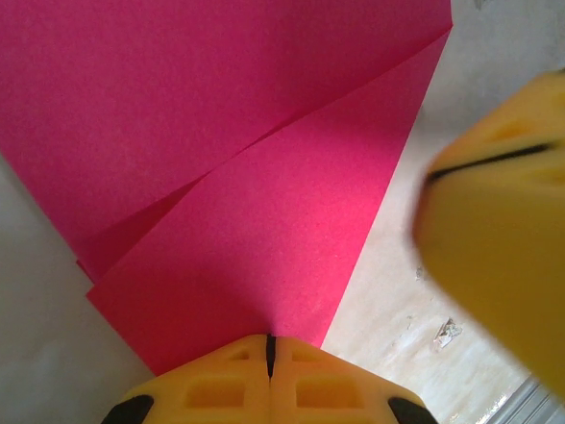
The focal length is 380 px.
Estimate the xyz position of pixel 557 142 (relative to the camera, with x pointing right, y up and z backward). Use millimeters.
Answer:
(35, 9, -49)

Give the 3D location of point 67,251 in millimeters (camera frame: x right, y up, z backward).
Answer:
(-36, -7, -61)

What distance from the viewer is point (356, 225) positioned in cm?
9.6

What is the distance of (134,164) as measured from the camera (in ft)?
0.203

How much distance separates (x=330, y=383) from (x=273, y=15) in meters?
0.068

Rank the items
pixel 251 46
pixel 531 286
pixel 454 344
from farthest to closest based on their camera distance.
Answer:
pixel 454 344 → pixel 251 46 → pixel 531 286

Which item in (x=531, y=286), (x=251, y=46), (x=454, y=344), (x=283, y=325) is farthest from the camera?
(x=454, y=344)

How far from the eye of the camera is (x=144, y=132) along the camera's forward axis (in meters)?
0.061

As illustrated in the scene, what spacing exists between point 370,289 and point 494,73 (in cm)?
7.1

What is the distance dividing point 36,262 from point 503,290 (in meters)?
0.068

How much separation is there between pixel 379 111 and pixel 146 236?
0.058m

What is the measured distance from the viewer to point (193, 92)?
0.209 feet

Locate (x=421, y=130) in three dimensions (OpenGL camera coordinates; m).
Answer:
(0.036, 0.021, -0.100)

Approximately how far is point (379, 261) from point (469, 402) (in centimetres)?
12.8

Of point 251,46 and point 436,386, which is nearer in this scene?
point 251,46

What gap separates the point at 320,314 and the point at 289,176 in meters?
0.041

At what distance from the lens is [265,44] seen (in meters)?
0.068

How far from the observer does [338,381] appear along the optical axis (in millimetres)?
71

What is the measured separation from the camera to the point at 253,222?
0.078 metres

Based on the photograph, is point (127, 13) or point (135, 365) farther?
point (135, 365)

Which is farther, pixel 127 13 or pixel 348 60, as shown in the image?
pixel 348 60

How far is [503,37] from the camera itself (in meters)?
0.107

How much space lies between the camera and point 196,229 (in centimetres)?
7.1
